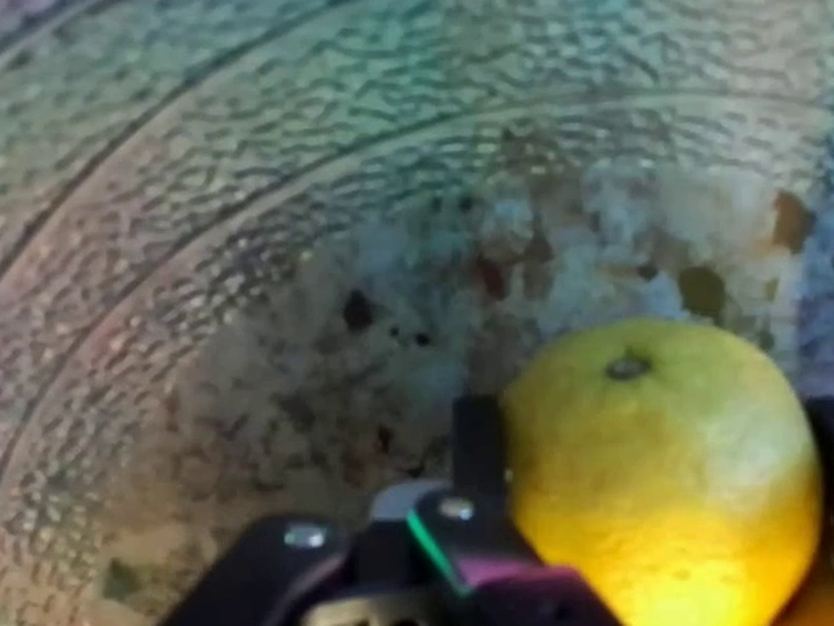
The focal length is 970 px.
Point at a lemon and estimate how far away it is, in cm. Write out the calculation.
Location: (664, 467)
Edge pixels: (539, 354), (799, 586)
Size in the image = sqrt((799 - 539)^2 + (586 - 354)^2) = 348 px
Physical size ≈ 5.4 cm
Depth = focal length * physical size / size in the image = 970 * 5.4 / 348 = 15.1 cm
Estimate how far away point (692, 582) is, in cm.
14.1
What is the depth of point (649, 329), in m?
0.157
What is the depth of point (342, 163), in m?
0.158
